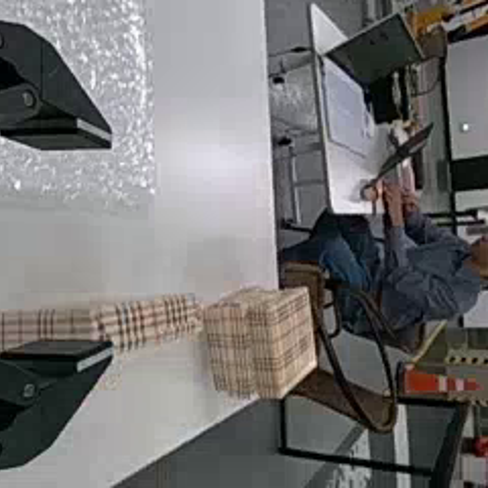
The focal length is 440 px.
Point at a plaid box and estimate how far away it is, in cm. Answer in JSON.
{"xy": [259, 324], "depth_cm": 48.5}
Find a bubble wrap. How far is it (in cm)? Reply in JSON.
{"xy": [96, 31], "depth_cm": 35.6}
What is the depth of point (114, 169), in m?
0.379
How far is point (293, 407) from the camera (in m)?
2.549
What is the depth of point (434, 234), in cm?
210.2
